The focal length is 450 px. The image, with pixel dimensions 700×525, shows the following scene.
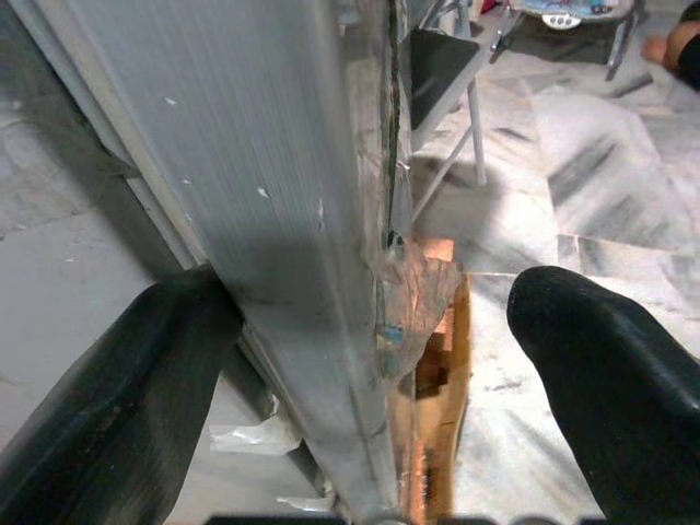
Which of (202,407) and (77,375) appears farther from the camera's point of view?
(202,407)

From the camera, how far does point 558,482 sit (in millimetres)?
748

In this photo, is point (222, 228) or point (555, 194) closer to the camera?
point (222, 228)

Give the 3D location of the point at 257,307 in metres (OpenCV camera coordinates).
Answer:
(-0.020, 0.009, 0.095)

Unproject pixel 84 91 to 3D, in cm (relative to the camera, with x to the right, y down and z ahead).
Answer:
(-4.1, -2.6, 6.8)

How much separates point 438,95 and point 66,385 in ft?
2.737

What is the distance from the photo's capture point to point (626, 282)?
3.183 feet

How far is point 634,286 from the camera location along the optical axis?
3.159 feet

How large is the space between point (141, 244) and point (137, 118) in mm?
33

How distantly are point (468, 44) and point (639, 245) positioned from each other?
23.81 inches

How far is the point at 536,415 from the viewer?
81.8cm

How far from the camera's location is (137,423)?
6.1cm

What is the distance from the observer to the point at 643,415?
0.204ft

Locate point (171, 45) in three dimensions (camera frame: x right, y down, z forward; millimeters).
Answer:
(-23, -28, 56)

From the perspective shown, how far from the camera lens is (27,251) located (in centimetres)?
8.2

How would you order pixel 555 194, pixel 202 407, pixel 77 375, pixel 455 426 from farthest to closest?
1. pixel 555 194
2. pixel 455 426
3. pixel 202 407
4. pixel 77 375

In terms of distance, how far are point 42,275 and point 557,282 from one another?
0.334 ft

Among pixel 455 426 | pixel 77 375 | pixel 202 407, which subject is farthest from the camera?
pixel 455 426

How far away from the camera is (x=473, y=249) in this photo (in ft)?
3.466

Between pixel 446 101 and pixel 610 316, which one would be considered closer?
pixel 610 316

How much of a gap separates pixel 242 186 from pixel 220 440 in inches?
4.80

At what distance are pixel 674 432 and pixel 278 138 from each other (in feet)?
0.218

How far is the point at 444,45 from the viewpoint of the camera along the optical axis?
2.992ft
